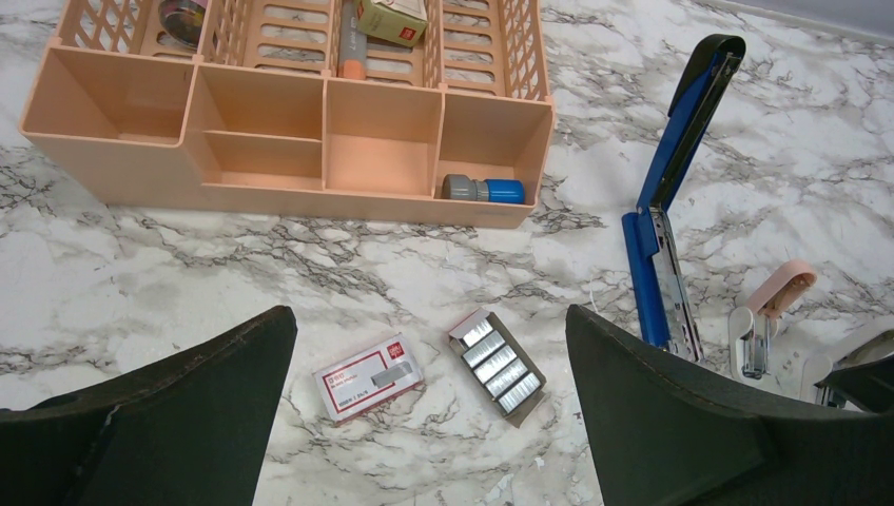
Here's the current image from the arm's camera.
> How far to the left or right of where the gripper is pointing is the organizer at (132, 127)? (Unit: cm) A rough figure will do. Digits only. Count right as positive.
-23
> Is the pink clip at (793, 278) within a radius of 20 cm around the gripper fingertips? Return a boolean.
false
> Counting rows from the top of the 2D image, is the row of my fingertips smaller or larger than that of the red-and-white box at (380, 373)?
smaller
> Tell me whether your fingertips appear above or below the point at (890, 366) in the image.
above
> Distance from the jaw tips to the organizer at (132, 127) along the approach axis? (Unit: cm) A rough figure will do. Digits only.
22
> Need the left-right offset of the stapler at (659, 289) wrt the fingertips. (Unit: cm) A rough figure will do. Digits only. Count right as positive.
18
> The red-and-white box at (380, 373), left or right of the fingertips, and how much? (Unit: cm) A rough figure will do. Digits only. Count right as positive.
-4
